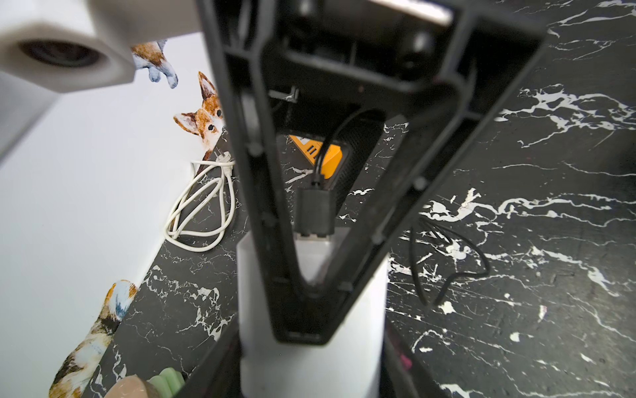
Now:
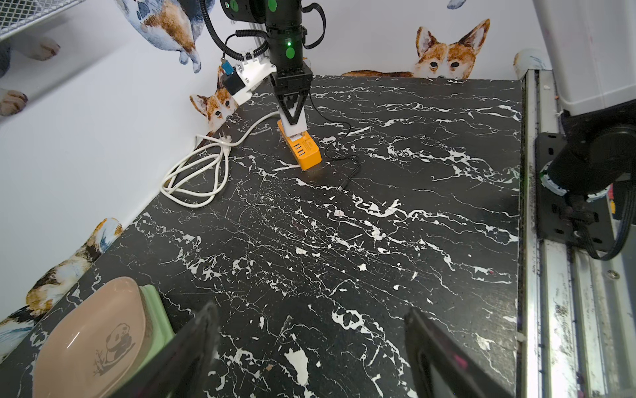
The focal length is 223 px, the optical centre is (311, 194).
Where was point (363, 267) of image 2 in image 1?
[448, 307]
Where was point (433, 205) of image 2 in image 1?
[537, 186]
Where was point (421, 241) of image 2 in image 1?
[535, 250]
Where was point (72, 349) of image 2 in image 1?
out of view
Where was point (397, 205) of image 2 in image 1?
[476, 198]
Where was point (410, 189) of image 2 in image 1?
[488, 168]
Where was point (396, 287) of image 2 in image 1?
[514, 336]
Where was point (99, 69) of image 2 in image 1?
[54, 116]
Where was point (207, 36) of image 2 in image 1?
[176, 40]
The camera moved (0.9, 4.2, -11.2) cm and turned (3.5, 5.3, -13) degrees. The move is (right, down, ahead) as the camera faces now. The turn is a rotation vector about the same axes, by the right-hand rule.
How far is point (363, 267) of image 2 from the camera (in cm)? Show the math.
Same point in image 1: (448, 307)
Lens distortion: small, but non-square pixels can throw off triangulation
Depth by eye ≈ 33.7 cm
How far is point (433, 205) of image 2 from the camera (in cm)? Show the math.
Same point in image 1: (537, 186)
Lens distortion: small
With the camera's turn undone = (537, 186) rotated by (-3.5, -5.3, 13) degrees = (495, 245)
Disparity in x = 495 - 433 = 62 px
Pixels from centre = 495 - 311 = 184 px
Depth = (focal length × move right - pixels from centre × move ahead) / disparity = (223 × 0.9 - 184 × (-11.2)) / 62 = (200.7 - (-2060.8)) / 62 = 2261.5 / 62 = 36.5 cm
